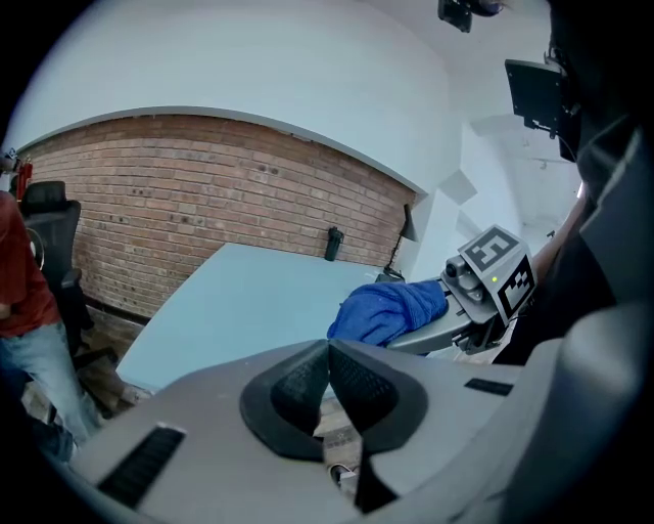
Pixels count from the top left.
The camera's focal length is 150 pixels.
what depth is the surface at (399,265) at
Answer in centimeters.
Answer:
122.7 cm
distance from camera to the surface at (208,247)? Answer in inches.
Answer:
29.4 in
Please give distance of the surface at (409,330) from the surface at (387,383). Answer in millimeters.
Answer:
100 mm
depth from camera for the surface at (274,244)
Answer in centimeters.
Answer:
87.7 cm
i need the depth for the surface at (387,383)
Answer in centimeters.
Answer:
5.5 cm
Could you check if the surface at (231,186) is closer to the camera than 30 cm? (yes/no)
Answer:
no
